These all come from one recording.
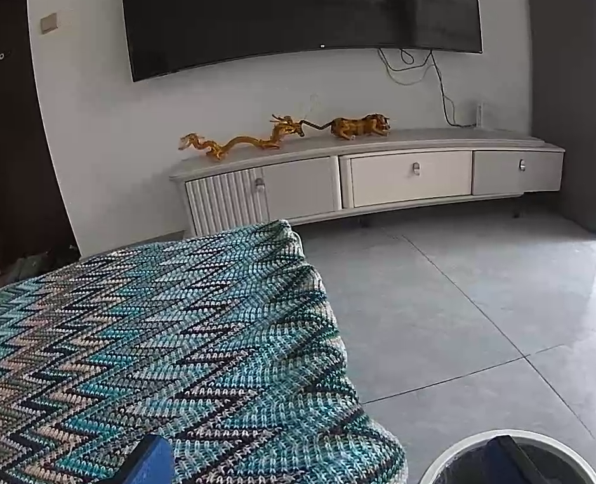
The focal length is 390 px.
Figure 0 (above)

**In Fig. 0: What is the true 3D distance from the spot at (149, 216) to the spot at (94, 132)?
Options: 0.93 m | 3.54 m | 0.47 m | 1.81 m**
0.47 m

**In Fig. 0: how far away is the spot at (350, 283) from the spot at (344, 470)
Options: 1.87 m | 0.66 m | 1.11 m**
1.11 m

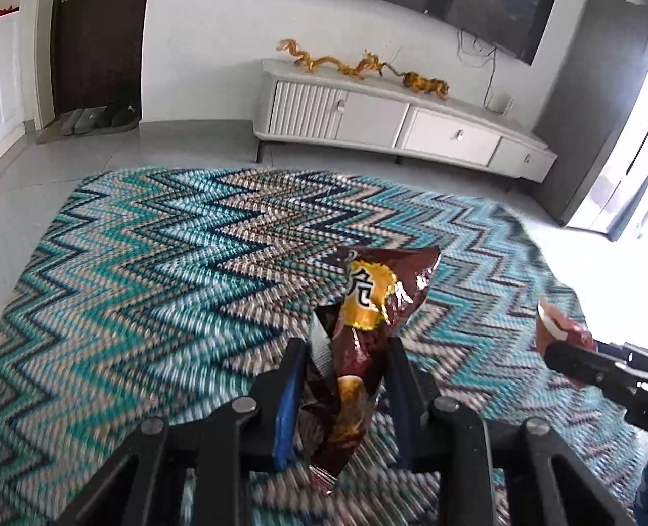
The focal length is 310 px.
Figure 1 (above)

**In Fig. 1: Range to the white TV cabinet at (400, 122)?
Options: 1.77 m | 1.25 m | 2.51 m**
1.25 m

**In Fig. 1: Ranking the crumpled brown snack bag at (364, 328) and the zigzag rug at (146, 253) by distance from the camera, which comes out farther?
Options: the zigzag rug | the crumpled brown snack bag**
the zigzag rug

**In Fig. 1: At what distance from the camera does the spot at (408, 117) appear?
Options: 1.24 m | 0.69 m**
1.24 m

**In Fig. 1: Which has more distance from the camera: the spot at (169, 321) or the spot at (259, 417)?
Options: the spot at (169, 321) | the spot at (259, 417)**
the spot at (169, 321)

